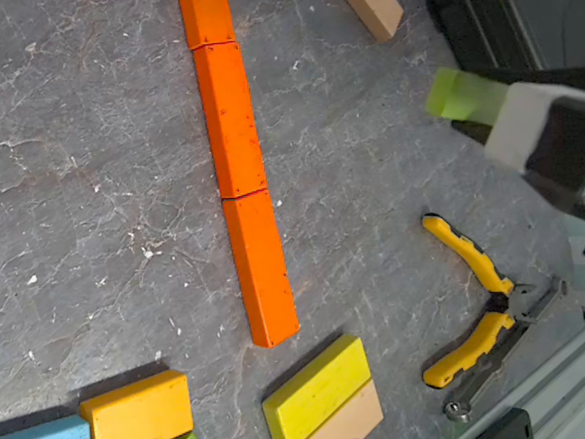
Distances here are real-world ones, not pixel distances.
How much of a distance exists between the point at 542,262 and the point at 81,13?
53.7 cm

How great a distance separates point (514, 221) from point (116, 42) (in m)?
0.454

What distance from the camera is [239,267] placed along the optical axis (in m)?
0.362

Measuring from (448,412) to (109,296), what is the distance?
0.326m

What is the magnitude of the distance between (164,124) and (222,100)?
0.040 meters

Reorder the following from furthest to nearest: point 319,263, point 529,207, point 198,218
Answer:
point 529,207
point 319,263
point 198,218

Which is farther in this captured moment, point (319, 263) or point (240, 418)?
point (319, 263)

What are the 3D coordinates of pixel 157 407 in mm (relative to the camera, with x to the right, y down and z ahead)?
(-73, 93, 303)

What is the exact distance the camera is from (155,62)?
323mm

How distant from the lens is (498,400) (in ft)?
1.946

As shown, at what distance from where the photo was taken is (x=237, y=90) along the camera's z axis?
353 millimetres

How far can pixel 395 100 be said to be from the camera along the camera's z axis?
1.643 ft

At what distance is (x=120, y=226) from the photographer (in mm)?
304

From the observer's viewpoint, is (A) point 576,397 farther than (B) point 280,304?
Yes

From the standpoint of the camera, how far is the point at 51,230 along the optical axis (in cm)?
27.3

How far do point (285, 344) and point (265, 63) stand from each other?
0.177 meters

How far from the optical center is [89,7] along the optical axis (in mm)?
290

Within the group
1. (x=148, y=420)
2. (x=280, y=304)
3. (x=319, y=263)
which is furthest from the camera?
(x=319, y=263)

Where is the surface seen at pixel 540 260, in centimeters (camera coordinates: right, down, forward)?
(23.1, 3.3, 66.8)

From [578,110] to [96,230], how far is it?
0.214 metres

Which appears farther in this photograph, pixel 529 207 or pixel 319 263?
pixel 529 207

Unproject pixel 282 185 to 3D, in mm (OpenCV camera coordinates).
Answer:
(-10, -23, 400)

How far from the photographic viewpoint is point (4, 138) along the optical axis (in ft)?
0.832
